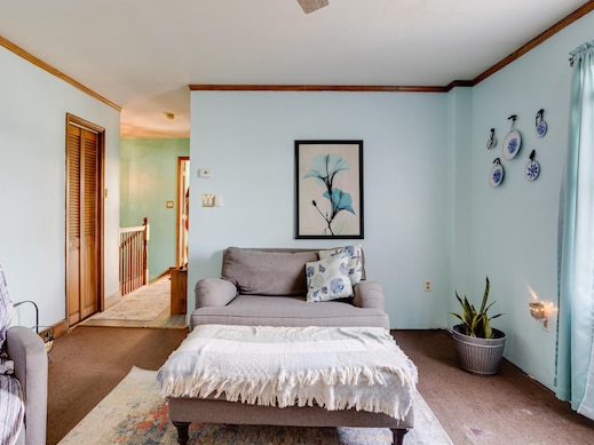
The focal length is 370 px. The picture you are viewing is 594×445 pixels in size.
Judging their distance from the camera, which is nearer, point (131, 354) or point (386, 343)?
point (386, 343)

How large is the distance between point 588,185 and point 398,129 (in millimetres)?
1858

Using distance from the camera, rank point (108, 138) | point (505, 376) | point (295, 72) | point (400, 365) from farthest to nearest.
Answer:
point (108, 138) → point (295, 72) → point (505, 376) → point (400, 365)

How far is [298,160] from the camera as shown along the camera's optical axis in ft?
12.1

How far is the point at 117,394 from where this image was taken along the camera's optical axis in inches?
91.6

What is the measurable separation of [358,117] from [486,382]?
253cm

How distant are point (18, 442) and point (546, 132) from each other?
343 centimetres

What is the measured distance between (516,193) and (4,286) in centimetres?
351

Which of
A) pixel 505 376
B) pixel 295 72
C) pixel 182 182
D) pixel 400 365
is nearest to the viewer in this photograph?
pixel 400 365

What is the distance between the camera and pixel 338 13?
234cm

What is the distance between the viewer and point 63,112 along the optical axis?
11.3 feet

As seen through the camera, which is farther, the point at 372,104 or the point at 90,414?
the point at 372,104

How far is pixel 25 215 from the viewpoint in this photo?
2947mm

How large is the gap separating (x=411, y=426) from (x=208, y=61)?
116 inches

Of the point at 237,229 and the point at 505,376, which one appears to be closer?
the point at 505,376

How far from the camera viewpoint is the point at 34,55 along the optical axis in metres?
2.95

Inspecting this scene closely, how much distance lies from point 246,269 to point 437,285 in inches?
76.1

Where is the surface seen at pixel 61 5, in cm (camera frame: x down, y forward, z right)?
(-133, 222, -144)

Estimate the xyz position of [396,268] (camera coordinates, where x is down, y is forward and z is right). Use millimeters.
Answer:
(457, 3739, 988)

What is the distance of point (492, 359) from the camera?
273 cm

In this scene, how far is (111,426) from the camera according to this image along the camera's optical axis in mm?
1970

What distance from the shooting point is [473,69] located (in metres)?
3.31

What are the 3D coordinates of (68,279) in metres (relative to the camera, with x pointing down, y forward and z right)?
(0.56, 3.56, -2.24)
